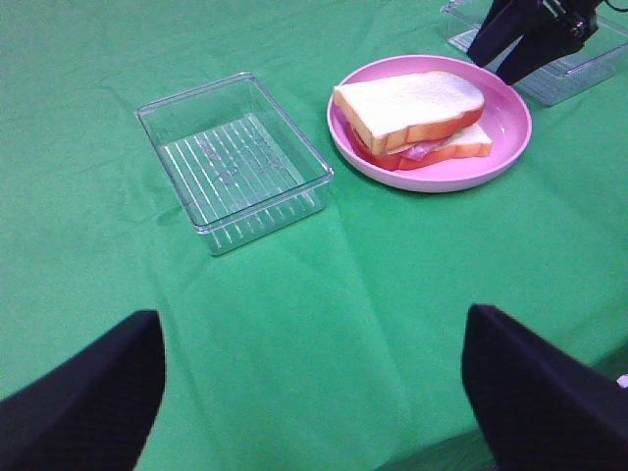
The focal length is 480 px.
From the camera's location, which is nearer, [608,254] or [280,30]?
[608,254]

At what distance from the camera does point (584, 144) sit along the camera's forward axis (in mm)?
517

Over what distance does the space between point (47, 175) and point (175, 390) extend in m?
0.291

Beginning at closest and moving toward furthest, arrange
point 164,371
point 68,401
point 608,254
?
point 68,401
point 164,371
point 608,254

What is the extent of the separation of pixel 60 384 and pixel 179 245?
373mm

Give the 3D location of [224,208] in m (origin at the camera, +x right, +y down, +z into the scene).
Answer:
(-0.086, -0.005, 0.473)

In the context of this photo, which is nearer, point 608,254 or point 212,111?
point 608,254

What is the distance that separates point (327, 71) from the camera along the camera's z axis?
2.045 ft

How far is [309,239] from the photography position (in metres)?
0.447

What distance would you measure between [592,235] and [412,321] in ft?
0.624

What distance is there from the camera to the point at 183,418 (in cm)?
34.7

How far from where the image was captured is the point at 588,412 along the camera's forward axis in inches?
2.87

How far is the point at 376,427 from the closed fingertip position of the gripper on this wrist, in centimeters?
25.1

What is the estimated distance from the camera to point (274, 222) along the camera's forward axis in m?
0.446

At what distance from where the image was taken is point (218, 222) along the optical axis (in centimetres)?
40.1

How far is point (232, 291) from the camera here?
0.414 meters

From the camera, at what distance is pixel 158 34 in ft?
2.287

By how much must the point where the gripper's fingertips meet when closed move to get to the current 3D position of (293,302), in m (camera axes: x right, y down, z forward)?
(-0.015, 0.042, 0.284)

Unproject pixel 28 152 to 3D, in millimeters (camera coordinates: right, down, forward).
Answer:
(-313, -68, 540)

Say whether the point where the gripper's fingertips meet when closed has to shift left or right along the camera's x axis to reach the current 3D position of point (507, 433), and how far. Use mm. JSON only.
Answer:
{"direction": "right", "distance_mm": 40}

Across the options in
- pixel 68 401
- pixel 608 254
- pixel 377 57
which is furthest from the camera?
pixel 377 57

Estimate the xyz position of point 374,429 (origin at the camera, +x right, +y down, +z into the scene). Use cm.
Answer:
(4.3, 14.9, 33.8)

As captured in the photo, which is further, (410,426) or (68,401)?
(410,426)

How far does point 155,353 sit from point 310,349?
0.276 metres

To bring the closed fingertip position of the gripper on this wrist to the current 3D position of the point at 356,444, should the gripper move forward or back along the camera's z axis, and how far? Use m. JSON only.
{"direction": "forward", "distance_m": 0.212}

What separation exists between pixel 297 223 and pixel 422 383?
18.1 centimetres

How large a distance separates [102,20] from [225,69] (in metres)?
0.243
